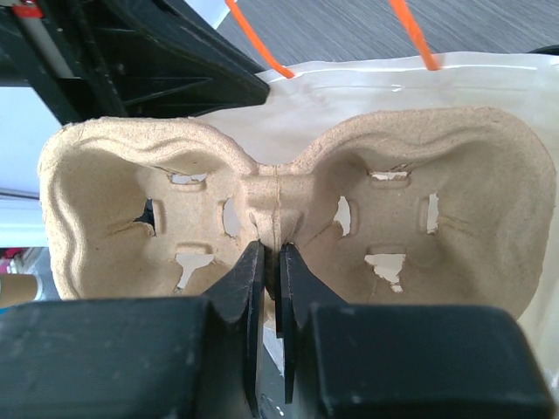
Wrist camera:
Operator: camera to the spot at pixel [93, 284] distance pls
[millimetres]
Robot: 159 millimetres
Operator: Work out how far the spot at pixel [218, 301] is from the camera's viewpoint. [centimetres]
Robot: 8.1 centimetres
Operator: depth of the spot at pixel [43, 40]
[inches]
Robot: 4.7 inches
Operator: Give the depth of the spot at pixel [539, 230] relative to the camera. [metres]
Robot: 0.133 metres
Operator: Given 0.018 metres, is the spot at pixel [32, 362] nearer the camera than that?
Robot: No
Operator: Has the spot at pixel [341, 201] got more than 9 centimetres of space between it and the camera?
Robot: Yes
